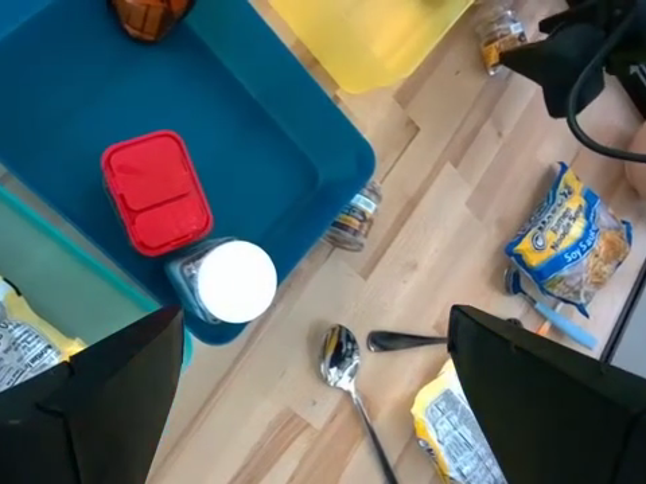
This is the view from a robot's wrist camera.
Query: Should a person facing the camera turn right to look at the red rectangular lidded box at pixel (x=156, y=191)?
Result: yes
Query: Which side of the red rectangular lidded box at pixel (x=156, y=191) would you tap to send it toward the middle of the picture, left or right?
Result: left
